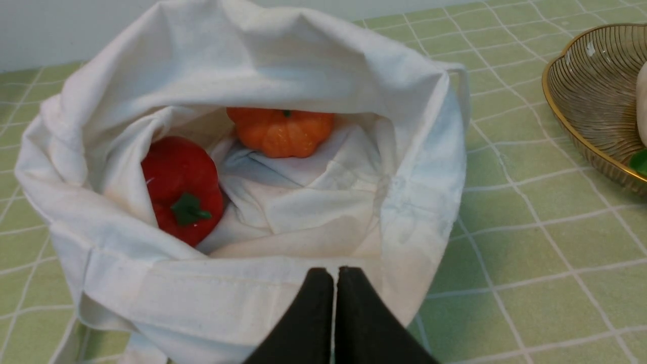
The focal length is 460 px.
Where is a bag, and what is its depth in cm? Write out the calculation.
Pixel: (424, 151)
Edge pixels: (19, 182), (464, 182)
Span in pixels = 464 - 19 = 445 px
Physical span ≈ 19.6 cm
Distance = focal length × physical span / span in pixels = 460 × 19.6 / 445 = 20.3 cm
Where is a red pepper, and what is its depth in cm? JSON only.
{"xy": [182, 187], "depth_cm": 26.7}
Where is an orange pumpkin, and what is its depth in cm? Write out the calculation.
Pixel: (280, 132)
Edge pixels: (235, 131), (329, 136)
Span in pixels = √((329 - 235)² + (136 - 131)²) = 94 px
Physical span ≈ 6.1 cm
Distance = focal length × physical span / span in pixels = 460 × 6.1 / 94 = 29.9 cm
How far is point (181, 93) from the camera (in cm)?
24.0
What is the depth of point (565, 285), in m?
0.26
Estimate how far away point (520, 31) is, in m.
0.48
